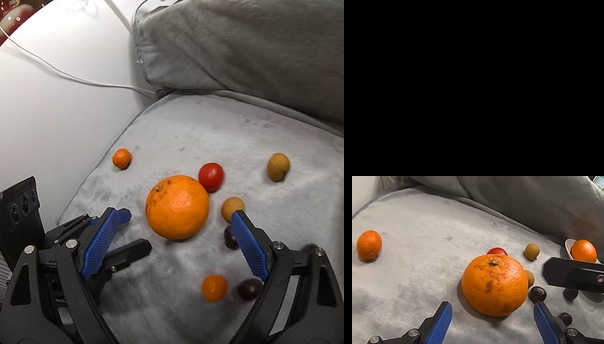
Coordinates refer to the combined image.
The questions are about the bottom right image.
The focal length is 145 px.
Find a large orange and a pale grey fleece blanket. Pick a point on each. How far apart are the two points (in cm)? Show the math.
Large orange: pixel (495, 285), depth ~ 13.2 cm
Pale grey fleece blanket: pixel (406, 273), depth ~ 14.4 cm
Offset in the image plane ~ 10.1 cm
Depth offset = 14.4 - 13.2 = 1.2 cm
Total distance = sqrt(offset in the image plane**2 + depth offset**2) = sqrt(10.1**2 + 1.2**2) = 10.2 cm
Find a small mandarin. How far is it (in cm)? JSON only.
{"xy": [369, 245], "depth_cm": 12.1}
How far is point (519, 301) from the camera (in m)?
0.143
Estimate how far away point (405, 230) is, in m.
0.183
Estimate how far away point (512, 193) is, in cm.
28.3
